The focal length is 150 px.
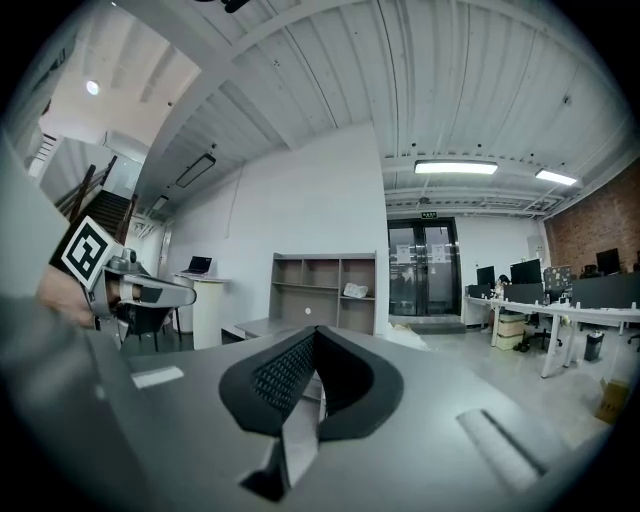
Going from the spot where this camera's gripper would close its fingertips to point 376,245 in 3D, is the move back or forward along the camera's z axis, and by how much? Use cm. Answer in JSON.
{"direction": "forward", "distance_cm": 100.7}

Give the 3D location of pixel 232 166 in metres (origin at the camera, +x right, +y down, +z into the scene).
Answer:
(-1.510, -1.501, 2.204)

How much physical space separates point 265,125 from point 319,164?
0.948 metres

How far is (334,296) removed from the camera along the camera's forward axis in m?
1.171

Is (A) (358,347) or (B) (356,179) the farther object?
(B) (356,179)

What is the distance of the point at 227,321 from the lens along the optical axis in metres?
1.605

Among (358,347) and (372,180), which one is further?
(372,180)

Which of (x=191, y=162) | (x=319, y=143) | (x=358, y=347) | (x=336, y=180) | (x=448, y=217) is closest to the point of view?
(x=358, y=347)

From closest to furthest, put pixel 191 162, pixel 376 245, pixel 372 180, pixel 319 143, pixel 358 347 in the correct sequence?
pixel 358 347 → pixel 376 245 → pixel 372 180 → pixel 319 143 → pixel 191 162

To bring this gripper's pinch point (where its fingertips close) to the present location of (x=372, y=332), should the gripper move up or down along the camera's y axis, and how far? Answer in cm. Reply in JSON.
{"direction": "down", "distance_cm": 53.6}

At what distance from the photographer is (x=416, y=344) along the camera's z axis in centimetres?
89.6

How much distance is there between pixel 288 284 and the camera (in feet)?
4.053

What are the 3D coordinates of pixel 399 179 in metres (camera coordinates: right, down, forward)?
(1.385, -1.264, 2.277)

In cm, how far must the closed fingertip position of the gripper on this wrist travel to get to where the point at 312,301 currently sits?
118.7

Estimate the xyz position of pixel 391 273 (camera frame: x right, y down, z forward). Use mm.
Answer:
(1739, 504, 3409)

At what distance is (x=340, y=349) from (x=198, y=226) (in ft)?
10.589

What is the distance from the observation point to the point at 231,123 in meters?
1.384

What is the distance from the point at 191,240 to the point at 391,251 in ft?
14.338

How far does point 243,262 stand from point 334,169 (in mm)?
1426

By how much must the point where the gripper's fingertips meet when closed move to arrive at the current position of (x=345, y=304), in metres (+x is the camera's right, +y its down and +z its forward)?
(0.210, 0.350, 1.016)

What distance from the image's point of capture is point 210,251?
1994mm

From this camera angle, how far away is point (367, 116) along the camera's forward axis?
132.2cm

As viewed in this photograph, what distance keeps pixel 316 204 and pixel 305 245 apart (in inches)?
15.97

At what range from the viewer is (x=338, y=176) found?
1354 millimetres

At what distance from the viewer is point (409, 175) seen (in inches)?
84.18

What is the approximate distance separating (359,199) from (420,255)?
290.7cm

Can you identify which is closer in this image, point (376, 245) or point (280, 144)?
point (376, 245)
